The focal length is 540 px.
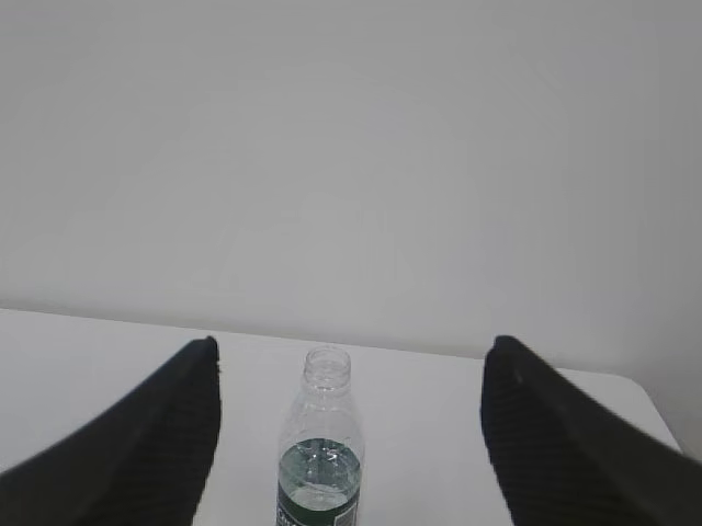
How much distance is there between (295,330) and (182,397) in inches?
22.75

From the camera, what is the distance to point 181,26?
20.45 inches

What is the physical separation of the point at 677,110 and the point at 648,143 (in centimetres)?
3.7

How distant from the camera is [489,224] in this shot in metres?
0.58

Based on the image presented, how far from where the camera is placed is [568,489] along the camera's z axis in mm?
80

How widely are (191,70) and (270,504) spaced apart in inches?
15.98

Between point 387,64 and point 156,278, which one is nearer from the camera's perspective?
point 387,64

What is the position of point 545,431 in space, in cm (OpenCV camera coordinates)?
(3.1, 3.0, 8.8)

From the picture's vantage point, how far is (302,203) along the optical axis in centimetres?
59.0

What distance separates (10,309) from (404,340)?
0.48m

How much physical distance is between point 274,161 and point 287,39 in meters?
0.12

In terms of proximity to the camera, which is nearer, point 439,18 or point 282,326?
point 439,18

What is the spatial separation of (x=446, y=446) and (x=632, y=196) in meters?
0.31

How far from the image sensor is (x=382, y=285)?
62.6 cm

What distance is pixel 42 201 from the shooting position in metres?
0.62

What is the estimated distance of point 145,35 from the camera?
52.7cm

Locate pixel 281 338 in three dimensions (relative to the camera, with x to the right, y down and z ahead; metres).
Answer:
(-0.087, 0.114, 0.647)

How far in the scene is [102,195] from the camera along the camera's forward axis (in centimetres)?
60.8

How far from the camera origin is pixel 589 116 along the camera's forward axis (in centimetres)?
52.2

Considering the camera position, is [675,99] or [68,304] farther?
[68,304]

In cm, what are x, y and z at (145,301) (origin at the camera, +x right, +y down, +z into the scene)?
(-25.7, 7.2, 66.7)
